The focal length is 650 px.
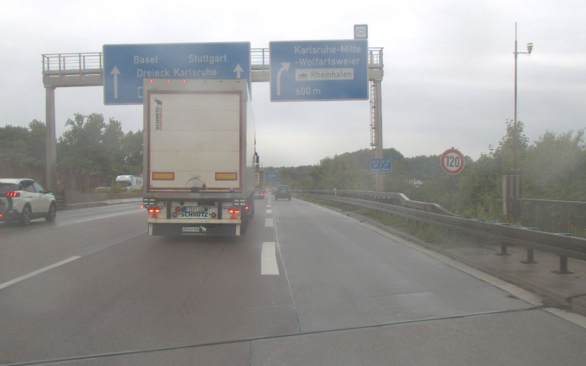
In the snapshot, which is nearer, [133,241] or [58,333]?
[58,333]

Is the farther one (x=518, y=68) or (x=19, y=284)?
(x=518, y=68)

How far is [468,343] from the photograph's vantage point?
20.7 ft

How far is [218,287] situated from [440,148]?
12.3 m

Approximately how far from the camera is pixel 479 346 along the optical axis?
6.19m

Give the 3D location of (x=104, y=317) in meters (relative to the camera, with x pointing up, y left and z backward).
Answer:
(-1.43, 2.10, -7.20)

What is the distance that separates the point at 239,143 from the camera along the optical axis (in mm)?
15383

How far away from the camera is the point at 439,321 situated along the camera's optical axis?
7.31 meters

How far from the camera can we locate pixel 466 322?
23.8ft

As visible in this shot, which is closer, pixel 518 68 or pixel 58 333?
pixel 58 333

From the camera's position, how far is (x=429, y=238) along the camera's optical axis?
16.7 m

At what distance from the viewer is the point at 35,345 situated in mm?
6018

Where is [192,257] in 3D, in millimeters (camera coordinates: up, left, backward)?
(-1421, 2009, -13034)

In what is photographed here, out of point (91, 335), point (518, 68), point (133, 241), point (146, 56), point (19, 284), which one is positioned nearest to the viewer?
point (91, 335)

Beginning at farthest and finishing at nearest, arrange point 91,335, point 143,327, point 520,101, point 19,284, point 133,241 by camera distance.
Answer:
point 520,101 > point 133,241 > point 19,284 > point 143,327 > point 91,335

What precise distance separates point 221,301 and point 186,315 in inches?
35.8

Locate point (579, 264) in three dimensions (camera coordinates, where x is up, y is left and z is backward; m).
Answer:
(-1.33, -4.90, -11.40)

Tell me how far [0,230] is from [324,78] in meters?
23.9

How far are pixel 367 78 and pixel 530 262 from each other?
29.0 metres

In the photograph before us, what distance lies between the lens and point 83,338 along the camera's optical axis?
620 centimetres

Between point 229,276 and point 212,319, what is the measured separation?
3066 millimetres

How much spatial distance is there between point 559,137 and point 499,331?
15.0 meters

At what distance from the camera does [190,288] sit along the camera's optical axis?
934 cm
